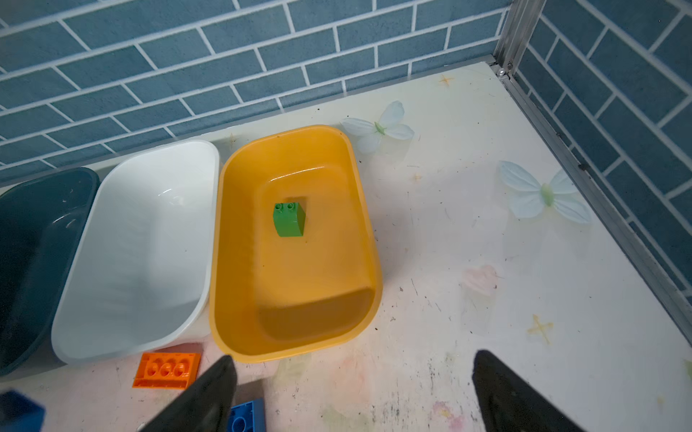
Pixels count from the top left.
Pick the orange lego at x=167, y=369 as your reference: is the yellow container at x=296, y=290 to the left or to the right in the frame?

Right.

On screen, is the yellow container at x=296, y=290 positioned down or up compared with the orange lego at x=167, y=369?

Up.

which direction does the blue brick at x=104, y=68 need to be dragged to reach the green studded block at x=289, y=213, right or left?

Right.

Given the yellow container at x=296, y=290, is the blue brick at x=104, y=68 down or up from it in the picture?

Up.

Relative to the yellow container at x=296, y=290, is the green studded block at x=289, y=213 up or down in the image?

Up.

